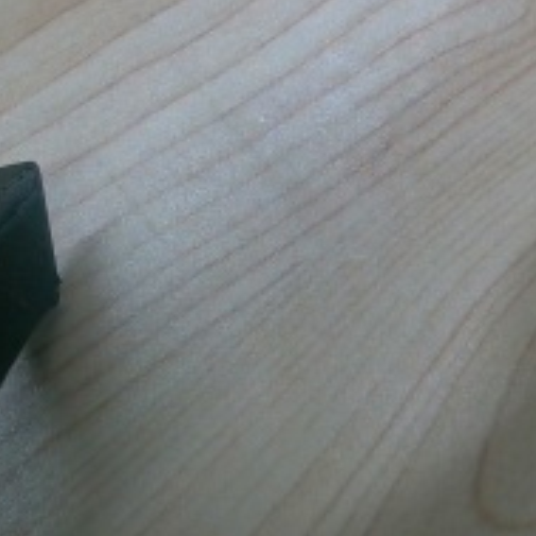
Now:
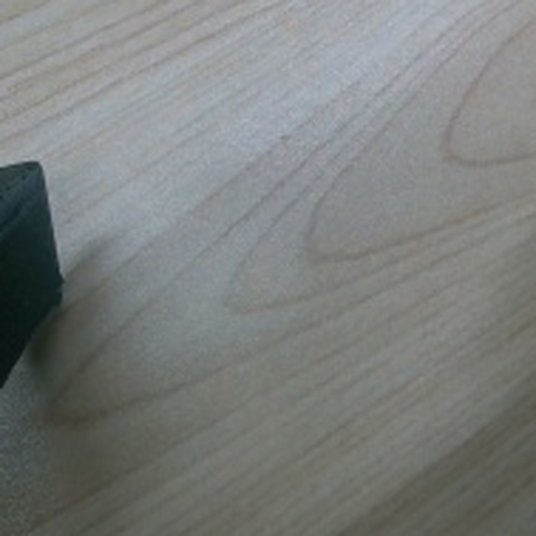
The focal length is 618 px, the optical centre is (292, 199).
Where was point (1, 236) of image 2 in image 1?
on the gripper
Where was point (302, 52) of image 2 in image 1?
[287, 366]
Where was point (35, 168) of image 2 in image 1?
on the gripper
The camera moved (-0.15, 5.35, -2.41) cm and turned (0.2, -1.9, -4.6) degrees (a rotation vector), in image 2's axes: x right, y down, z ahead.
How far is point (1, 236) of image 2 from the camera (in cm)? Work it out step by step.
Same point in image 1: it moves with the camera, so can't triangulate
Estimated depth ≈ 7.4 cm
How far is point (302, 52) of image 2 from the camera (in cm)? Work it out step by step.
Same point in image 1: (287, 366)
Lens distortion: small
With the camera's turn undone = (287, 366) rotated by (-0.2, 1.9, 4.6) degrees = (294, 368)
Parallax in y = 368 − 52 = 316 px
Pixels from centre = 368 − 199 = 169 px
Depth = (focal length × move down − pixels from centre × move ahead) / parallax = (618 × 5.35 − 169 × (-2.41)) / 316 = (3306.3 − (-407.29)) / 316 = 3713.59 / 316 = 11.8 cm
